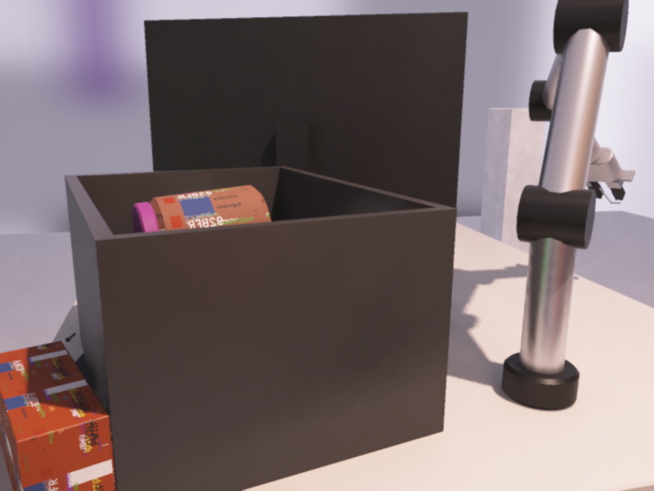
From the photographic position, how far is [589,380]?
67.4 cm

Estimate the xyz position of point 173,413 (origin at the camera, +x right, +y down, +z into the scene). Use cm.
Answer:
(-11.5, 12.6, 43.5)

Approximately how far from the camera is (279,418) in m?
0.48

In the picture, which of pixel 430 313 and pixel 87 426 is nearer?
pixel 87 426

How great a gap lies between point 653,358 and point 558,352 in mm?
215

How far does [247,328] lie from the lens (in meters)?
0.45

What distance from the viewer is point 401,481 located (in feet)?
1.60

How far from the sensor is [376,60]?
3.011ft

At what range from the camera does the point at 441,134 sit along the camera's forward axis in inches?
36.28

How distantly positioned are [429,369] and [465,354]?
21.8cm

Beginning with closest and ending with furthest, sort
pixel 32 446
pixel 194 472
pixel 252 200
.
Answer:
1. pixel 32 446
2. pixel 194 472
3. pixel 252 200

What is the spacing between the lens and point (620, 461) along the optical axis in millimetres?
520

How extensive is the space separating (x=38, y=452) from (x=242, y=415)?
14.6 cm

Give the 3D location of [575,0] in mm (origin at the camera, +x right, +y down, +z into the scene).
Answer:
(260, -256, 607)

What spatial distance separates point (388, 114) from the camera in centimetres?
93.2

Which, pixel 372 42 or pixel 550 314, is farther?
pixel 372 42

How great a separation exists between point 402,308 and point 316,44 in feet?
1.88

